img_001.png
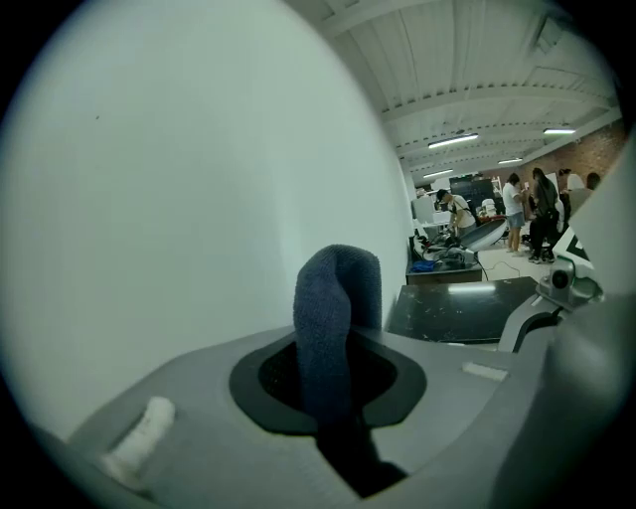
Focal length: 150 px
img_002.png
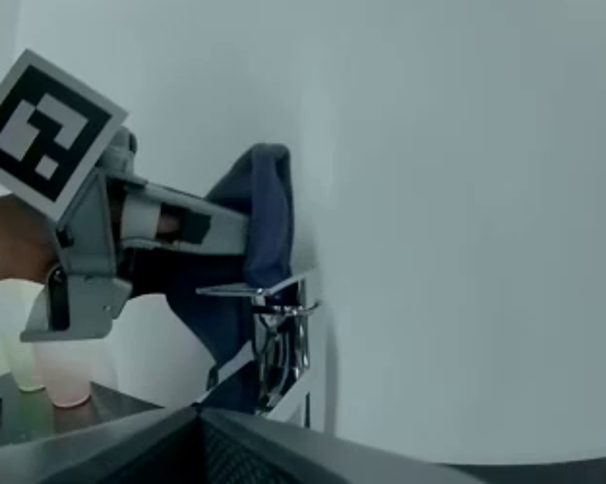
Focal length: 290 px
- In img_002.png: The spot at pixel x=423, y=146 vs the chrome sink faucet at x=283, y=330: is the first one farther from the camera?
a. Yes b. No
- a
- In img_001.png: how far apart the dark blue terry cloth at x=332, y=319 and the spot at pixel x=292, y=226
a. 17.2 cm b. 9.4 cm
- b
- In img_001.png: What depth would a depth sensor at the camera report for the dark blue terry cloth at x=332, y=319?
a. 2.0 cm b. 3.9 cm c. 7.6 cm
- c
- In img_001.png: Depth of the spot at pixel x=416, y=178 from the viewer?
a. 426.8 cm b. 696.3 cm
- a
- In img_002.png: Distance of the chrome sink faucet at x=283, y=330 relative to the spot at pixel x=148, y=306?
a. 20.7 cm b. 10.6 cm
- a
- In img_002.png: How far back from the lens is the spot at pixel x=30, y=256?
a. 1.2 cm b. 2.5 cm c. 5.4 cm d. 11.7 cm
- d
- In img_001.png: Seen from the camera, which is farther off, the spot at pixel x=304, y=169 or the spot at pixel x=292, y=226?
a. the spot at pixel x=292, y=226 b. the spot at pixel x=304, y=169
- b
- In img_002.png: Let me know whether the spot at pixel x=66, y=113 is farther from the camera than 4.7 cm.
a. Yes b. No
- a
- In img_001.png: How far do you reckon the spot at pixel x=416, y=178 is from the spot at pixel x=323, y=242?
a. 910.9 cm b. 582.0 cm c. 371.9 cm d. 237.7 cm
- b
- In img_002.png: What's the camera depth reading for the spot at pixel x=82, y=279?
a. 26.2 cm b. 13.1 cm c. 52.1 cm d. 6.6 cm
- b
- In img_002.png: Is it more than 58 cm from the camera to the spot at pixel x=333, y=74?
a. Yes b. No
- b
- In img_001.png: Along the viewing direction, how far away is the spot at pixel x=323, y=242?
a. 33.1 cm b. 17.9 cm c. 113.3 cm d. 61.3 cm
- b
